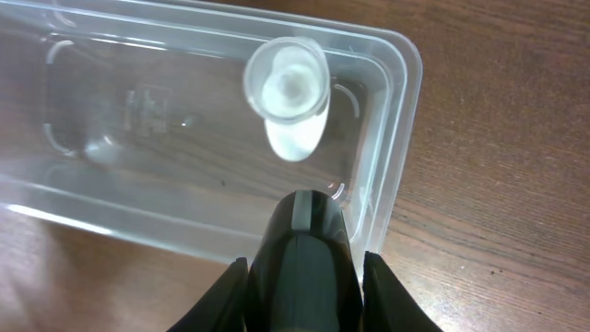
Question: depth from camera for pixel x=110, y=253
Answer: Depth: 29 centimetres.

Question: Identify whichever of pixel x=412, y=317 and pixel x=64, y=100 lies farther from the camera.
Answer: pixel x=64, y=100

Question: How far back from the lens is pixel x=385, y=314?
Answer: Close to 7 centimetres.

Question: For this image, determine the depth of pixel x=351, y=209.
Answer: Approximately 26 centimetres.

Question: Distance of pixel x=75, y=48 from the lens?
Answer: Looks like 27 centimetres.

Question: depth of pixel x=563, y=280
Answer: Estimated at 24 centimetres.

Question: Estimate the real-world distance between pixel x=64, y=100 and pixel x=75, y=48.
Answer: Looks like 5 centimetres.

